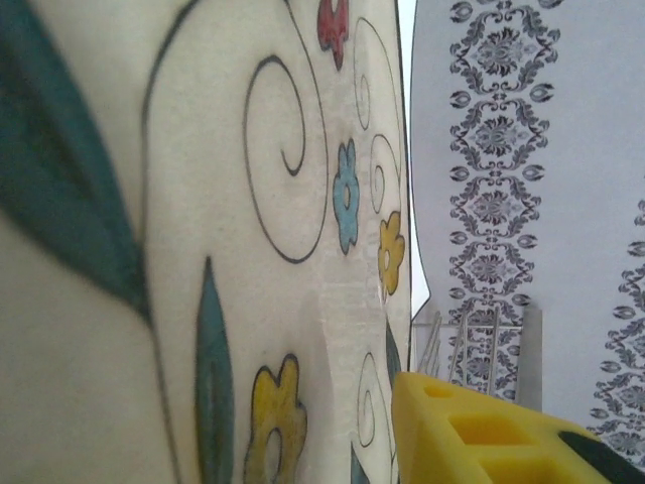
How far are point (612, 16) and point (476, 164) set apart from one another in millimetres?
122

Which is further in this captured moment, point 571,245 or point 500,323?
point 500,323

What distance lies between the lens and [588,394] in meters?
0.38

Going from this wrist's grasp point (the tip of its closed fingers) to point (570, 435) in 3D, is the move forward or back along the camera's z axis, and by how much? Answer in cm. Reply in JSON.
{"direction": "back", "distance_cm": 3.0}

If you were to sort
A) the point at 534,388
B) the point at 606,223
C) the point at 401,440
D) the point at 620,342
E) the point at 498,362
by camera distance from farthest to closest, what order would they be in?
the point at 498,362 > the point at 620,342 > the point at 606,223 > the point at 534,388 > the point at 401,440

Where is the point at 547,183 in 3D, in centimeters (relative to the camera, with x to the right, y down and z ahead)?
(18.1, -4.9, 30.6)

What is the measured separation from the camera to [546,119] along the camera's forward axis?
28.7 centimetres

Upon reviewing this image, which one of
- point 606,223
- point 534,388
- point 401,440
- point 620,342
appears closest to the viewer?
point 401,440

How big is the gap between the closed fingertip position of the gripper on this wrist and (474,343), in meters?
0.35

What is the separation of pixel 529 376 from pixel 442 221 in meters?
0.14

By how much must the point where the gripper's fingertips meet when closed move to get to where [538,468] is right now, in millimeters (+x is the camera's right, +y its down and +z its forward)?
(33, -1, -35)

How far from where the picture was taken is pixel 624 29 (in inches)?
9.74

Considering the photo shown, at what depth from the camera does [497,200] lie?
1.075ft

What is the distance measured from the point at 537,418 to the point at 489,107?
28.3 cm

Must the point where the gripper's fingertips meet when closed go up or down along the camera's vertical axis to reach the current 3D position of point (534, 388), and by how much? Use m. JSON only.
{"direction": "down", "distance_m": 0.064}

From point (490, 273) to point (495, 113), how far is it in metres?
0.14

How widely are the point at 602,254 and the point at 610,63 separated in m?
0.14

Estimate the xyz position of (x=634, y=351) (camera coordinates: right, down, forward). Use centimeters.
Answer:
(27.4, 9.1, 33.7)

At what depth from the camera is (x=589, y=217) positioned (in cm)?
30.5

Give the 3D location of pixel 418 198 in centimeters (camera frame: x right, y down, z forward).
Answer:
(9.2, -4.2, 35.5)

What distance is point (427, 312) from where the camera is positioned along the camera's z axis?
402mm

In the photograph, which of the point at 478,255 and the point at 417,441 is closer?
the point at 417,441

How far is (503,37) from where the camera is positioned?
27.5 cm

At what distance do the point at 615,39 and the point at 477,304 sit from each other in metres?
0.23

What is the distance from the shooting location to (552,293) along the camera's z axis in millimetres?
344

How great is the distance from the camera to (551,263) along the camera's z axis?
13.10 inches

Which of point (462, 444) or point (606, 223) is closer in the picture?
point (462, 444)
